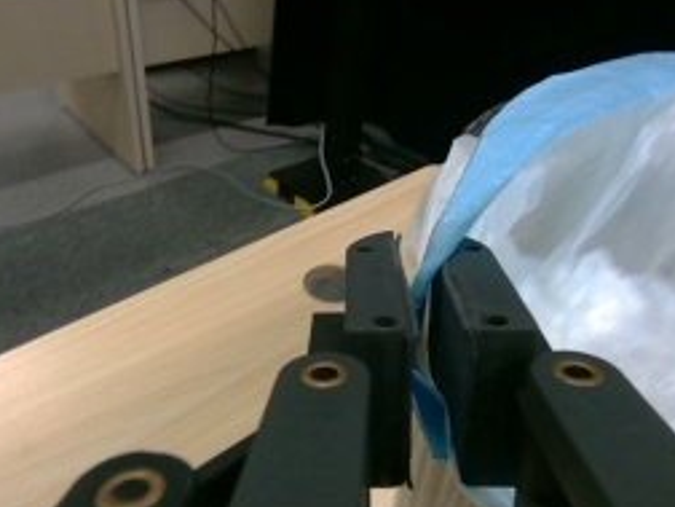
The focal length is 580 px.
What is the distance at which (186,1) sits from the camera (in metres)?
1.57

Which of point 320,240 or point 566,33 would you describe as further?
point 566,33

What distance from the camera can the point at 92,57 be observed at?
59.67 inches

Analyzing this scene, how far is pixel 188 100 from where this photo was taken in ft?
7.13

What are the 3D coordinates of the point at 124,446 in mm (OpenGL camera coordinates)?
(-131, -119, -369)

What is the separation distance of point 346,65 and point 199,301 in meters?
1.19

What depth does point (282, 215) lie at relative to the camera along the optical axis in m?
1.69

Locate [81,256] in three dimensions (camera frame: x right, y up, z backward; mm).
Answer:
(-630, -6, -1472)

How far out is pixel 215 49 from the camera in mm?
1717

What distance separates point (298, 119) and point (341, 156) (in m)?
0.18

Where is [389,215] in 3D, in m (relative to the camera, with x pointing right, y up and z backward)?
(0.054, 0.039, -0.595)

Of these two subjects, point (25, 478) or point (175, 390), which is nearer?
point (25, 478)

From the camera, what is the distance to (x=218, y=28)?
1669mm

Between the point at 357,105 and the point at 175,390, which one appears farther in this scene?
the point at 357,105

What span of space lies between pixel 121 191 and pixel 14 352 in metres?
1.37

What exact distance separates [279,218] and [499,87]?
69.7 centimetres

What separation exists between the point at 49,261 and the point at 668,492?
157.0 cm

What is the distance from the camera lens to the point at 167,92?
7.247ft

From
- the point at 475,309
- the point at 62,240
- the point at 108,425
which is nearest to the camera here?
the point at 475,309

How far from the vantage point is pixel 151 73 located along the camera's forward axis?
234.5 centimetres

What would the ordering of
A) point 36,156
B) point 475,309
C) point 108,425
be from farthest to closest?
point 36,156 > point 108,425 > point 475,309

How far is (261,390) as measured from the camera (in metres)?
0.41

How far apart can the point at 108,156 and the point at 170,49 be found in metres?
0.42
